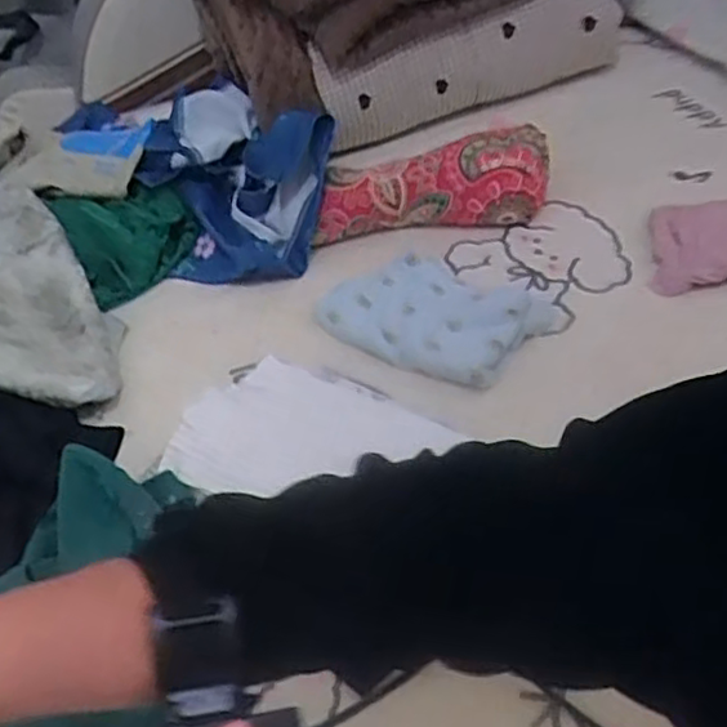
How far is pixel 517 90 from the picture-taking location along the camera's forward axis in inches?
43.02

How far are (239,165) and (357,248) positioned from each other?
177 millimetres

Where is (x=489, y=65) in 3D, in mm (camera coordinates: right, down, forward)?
(159, -375, 1050)

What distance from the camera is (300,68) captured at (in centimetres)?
97.3

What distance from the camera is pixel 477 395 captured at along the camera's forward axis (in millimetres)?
733

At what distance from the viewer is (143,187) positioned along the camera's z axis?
3.185 ft

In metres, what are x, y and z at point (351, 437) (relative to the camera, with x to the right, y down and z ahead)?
(-0.010, 0.060, 0.661)

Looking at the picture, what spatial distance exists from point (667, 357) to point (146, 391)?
48.9cm

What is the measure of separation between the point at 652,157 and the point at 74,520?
0.83m

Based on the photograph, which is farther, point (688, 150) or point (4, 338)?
point (688, 150)

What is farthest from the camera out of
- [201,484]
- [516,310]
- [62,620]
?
[516,310]

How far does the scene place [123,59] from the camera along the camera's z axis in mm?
1237

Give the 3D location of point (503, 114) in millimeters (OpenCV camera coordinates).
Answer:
(187, -332, 1108)

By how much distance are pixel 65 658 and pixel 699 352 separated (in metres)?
0.62

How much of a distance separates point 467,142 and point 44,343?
479mm

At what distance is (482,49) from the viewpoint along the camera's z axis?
3.396ft

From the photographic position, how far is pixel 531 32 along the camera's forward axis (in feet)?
3.40

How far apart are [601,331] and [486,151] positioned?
24.5 centimetres

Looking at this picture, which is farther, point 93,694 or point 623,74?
point 623,74

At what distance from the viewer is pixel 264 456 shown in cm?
64.1

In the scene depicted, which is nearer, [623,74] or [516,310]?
[516,310]

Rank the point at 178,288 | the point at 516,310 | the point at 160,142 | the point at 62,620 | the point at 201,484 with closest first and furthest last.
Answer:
the point at 62,620 < the point at 201,484 < the point at 516,310 < the point at 178,288 < the point at 160,142

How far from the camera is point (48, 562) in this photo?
0.58 metres
